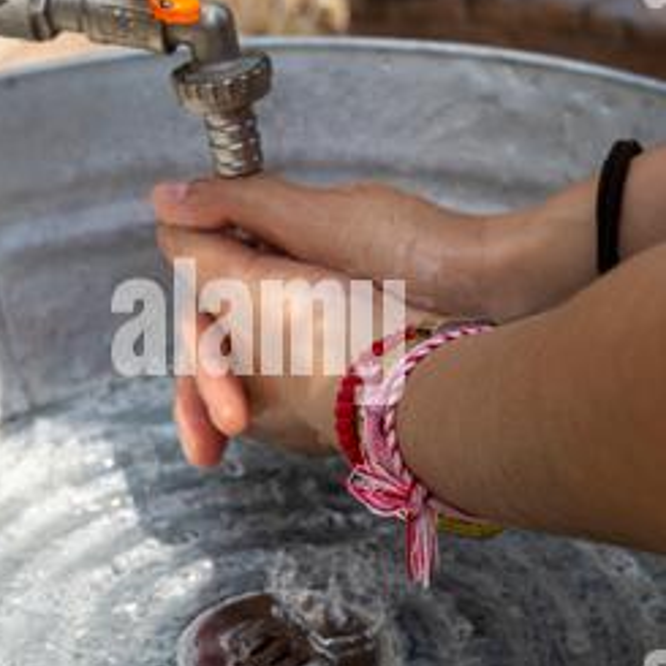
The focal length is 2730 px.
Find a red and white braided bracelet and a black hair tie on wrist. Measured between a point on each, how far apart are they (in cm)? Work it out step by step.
Red and white braided bracelet: at (387, 452), depth ≈ 101.6 cm
Black hair tie on wrist: at (612, 202), depth ≈ 107.8 cm
Offset across the image ≈ 13.4 cm
Depth offset = 107.8 − 101.6 = 6.2 cm
Distance = √(offset across the image² + depth offset²) = √(13.4² + 6.2²) = 14.8 cm
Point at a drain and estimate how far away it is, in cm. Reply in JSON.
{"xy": [275, 664], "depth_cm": 109.7}
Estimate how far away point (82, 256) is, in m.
1.25
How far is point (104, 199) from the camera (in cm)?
123.7
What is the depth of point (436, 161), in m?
1.22
